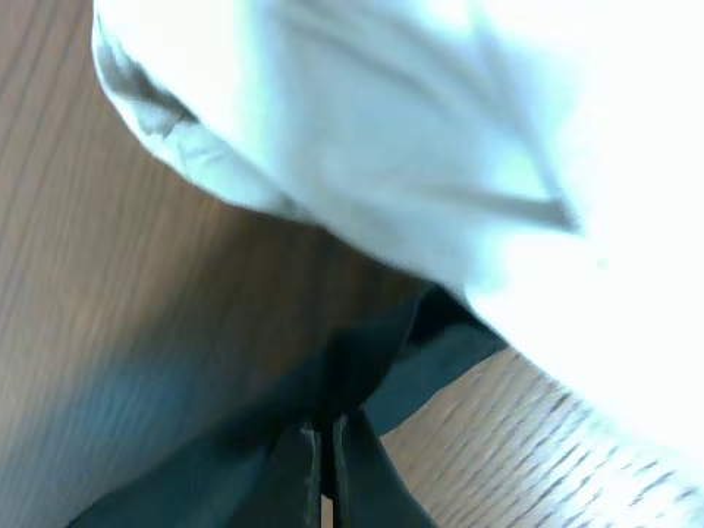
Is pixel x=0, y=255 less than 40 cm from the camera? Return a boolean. true
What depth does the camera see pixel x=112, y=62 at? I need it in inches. 6.7 in
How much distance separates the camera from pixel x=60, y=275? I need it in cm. 25.0 cm
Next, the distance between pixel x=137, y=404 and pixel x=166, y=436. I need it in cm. 2.4 cm
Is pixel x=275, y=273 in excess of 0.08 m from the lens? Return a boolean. true
